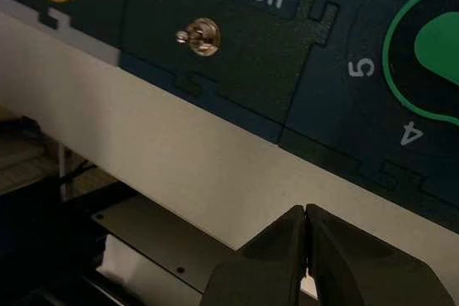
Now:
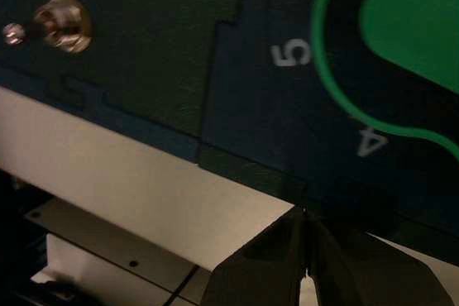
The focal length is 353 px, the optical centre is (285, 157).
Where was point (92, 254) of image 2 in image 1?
[144, 257]
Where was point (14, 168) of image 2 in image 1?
[104, 162]
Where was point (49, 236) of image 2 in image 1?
[108, 237]
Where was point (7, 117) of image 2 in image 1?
[109, 118]
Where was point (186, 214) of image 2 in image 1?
[246, 209]
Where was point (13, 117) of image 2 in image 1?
[114, 118]
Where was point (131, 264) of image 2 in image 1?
[179, 270]
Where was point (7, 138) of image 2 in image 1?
[104, 136]
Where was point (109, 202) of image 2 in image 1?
[180, 196]
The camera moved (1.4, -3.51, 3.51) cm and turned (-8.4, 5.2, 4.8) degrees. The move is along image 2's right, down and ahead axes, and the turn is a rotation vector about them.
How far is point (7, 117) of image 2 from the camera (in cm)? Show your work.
Same point in image 1: (109, 118)
Lens distortion: small
Without the rotation = (109, 118) rotated by (8.4, -5.2, -4.8) degrees = (57, 79)
Parallax in x = 57 - 7 = 50 px
Pixels from centre = 57 - 285 = -228 px
Depth = (focal length * move right - pixels from centre * move ahead) / parallax = (353 * 1.4 - (-228) * 3.51) / 50 = (494.2 - (-800.28)) / 50 = 1294.48 / 50 = 25.9 cm
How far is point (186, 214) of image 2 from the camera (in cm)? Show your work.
Same point in image 1: (246, 209)
Lens distortion: small
Without the rotation = (246, 209) rotated by (8.4, -5.2, -4.8) degrees = (216, 162)
Parallax in y = 162 - 214 = -52 px
Pixels from centre = 162 - 157 = 5 px
Depth = (focal length * move down - pixels from centre * move ahead) / parallax = (353 * (-3.51) - 5 * 3.51) / (-52) = (-1239.03 - 17.55) / (-52) = -1256.58 / (-52) = 24.2 cm
